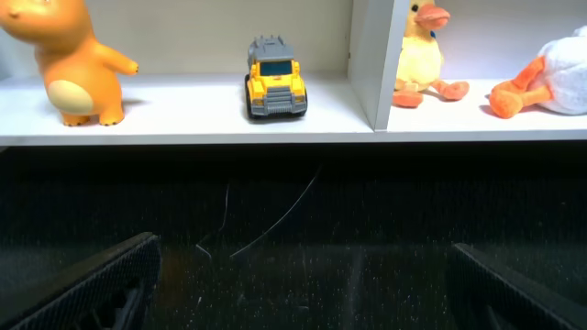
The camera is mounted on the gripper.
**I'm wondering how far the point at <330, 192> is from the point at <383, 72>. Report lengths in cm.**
~15.4 cm.

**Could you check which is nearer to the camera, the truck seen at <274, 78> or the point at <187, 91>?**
The truck seen at <274, 78>.

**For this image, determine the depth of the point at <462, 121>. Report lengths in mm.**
~305 mm.

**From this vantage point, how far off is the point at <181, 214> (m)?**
~0.334 m.

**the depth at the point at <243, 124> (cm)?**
~30.9 cm.

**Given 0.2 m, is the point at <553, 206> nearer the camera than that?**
Nope.

